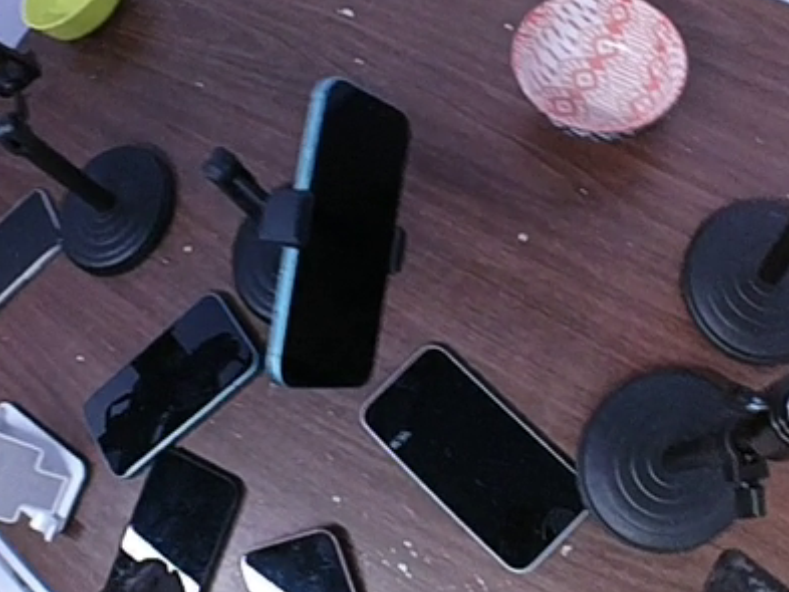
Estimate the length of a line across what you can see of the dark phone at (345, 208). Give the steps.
Real span ≈ 14.3 cm
Edge pixels: (316, 386), (364, 93)
Span in pixels = √((364 - 316)² + (386 - 93)²) = 297 px
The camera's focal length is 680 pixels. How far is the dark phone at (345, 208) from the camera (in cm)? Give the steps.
Depth = focal length · real span / span in pixels = 680 · 14.3 / 297 = 32.7 cm
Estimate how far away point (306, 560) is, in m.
0.395
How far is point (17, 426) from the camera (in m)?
0.463
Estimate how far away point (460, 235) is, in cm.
46.7
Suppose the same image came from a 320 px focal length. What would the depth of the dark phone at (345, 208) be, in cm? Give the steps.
Depth = focal length · real span / span in pixels = 320 · 14.3 / 297 = 15.4 cm
